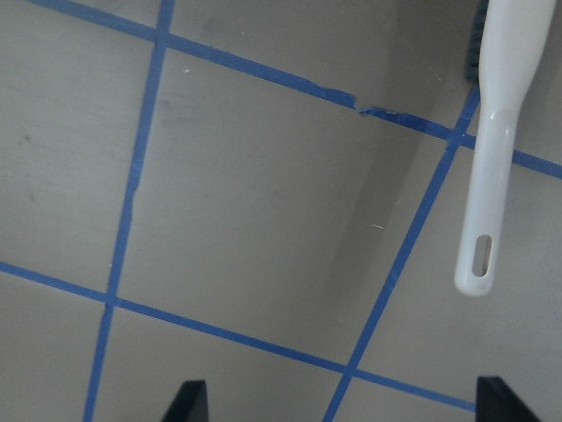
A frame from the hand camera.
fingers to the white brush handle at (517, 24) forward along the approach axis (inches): 5
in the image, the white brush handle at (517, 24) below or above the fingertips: above
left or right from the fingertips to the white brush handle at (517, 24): right
